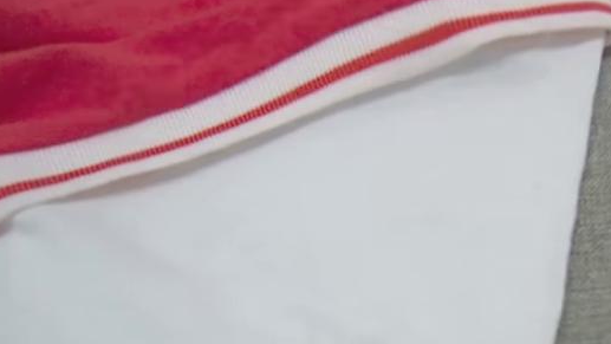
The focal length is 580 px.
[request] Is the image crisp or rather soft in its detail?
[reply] rather soft
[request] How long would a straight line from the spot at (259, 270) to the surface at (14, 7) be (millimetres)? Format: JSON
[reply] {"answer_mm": 105}
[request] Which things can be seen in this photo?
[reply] Red fabric with a white and red ribbed edge, plain white fabric, and a grey woven surface are in view.
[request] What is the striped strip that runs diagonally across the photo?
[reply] ribbed fabric trim
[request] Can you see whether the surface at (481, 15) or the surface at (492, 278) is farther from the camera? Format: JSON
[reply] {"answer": "surface at (481, 15)"}
